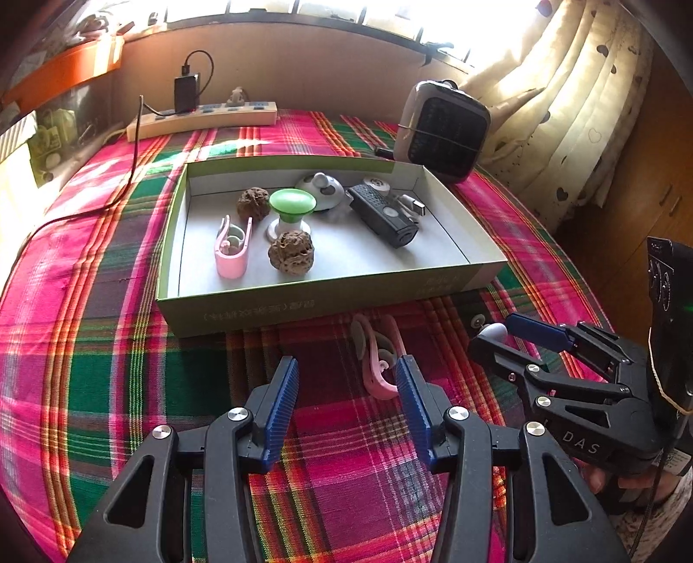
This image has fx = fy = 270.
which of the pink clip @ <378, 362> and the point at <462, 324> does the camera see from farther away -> the point at <462, 324>
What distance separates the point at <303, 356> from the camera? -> 0.142 m
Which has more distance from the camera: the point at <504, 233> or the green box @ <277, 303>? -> the point at <504, 233>
